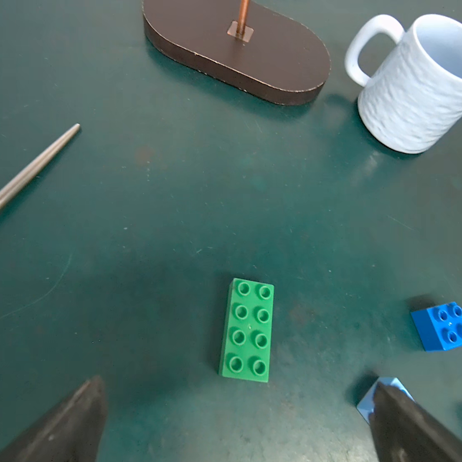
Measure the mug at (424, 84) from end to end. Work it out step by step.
Real size ≈ 13.1 cm
Opposite edges: (363, 24), (459, 119)
Apparent size = √((459 - 363)² + (119 - 24)²) = 135 px
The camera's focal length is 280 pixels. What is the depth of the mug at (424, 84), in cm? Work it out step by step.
Depth = focal length · real size / apparent size = 280 · 13.1 / 135 = 27.2 cm
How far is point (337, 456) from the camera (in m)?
0.19
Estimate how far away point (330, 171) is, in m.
0.29
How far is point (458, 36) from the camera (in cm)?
27.3
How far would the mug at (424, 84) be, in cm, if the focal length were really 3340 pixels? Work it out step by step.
Depth = focal length · real size / apparent size = 3340 · 13.1 / 135 = 324.1 cm
